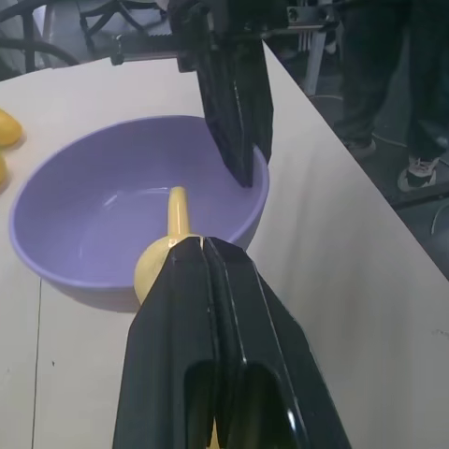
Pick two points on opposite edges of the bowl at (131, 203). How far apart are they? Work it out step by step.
Real size ≈ 12.7 cm
Endpoints: (14, 246), (263, 156)
Apparent size = √((263 - 14)² + (246 - 156)²) = 265 px
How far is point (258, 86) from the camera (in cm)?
19.0
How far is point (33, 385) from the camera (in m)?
0.298
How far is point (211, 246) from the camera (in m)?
0.081
